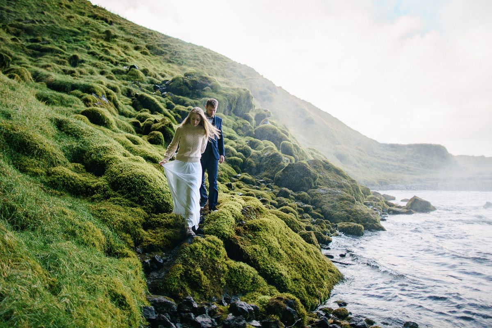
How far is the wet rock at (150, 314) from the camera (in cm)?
514.5
